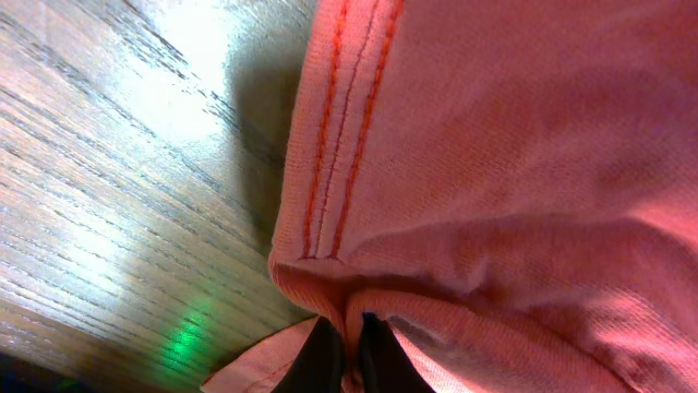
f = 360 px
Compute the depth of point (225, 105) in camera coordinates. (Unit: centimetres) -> 6.3cm.
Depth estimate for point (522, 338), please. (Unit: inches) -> 3.6in.
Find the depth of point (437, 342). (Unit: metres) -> 0.093m.
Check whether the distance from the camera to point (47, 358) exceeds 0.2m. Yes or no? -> No.
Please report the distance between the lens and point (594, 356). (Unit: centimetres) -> 9.5cm.
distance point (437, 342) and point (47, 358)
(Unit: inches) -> 4.7in.
